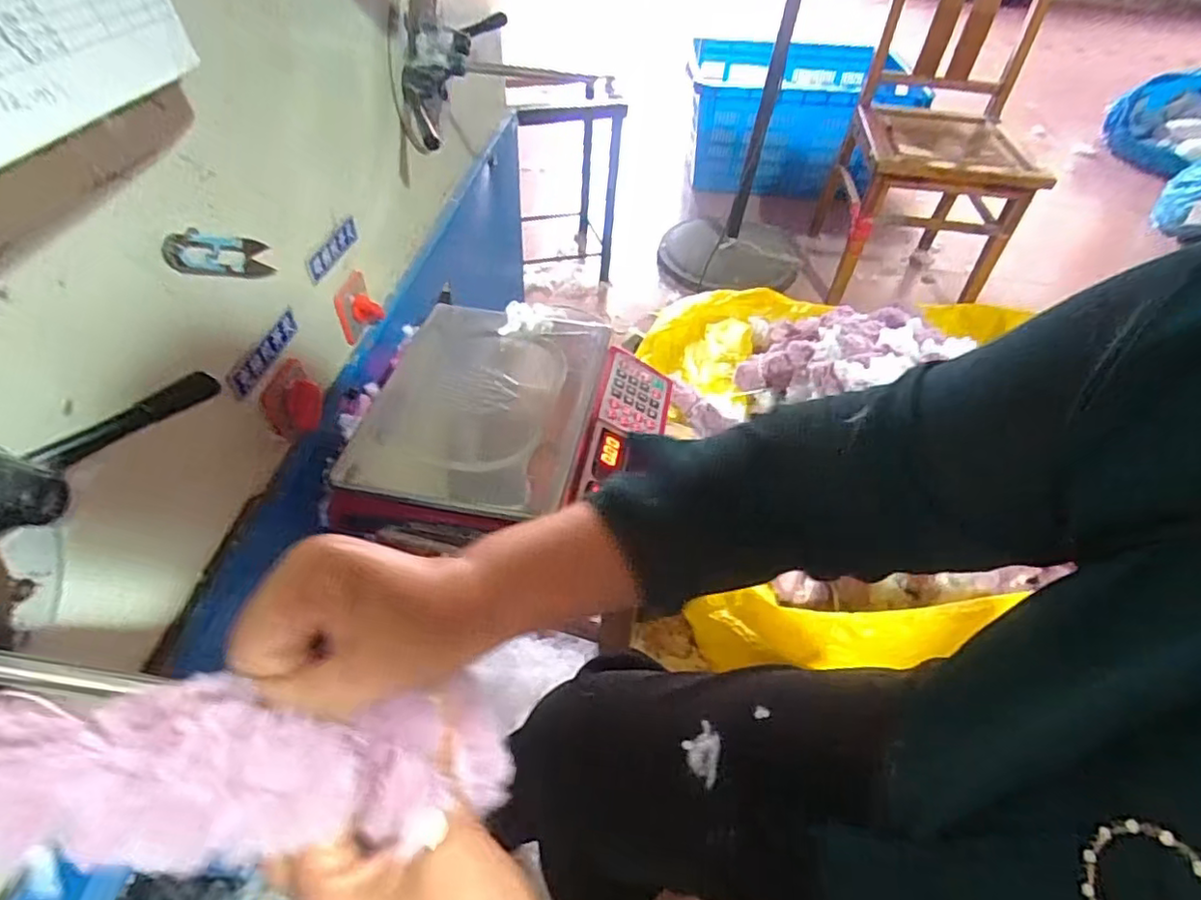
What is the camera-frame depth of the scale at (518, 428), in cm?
69.9
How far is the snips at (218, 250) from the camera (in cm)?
46.8
